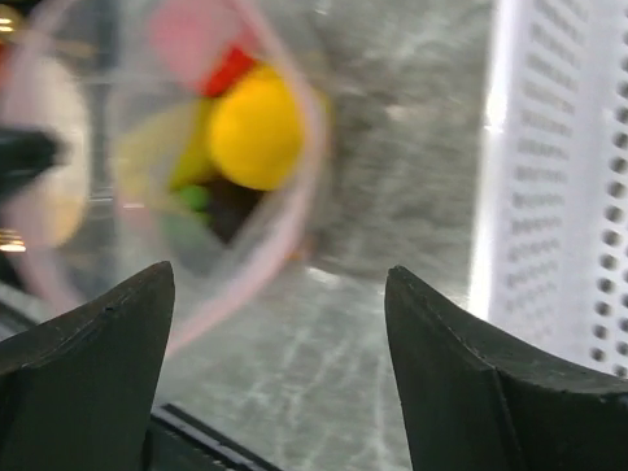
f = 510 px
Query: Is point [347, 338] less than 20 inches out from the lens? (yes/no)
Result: Yes
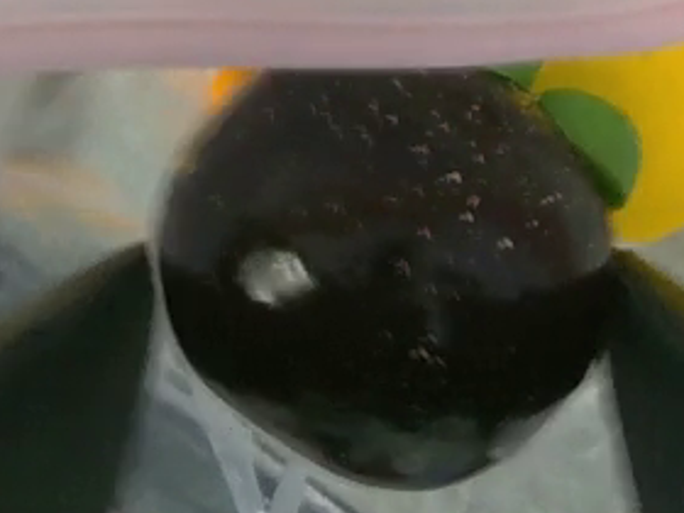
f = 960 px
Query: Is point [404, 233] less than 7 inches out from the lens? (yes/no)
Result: Yes
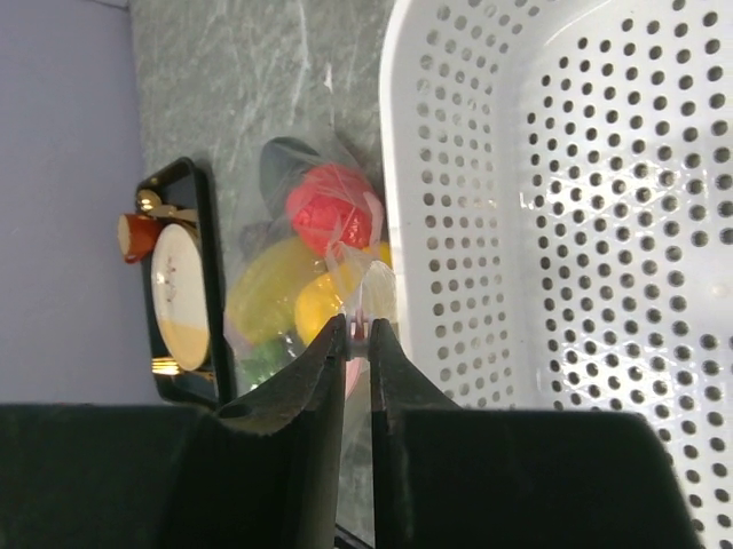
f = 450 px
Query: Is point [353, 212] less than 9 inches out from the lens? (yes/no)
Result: No
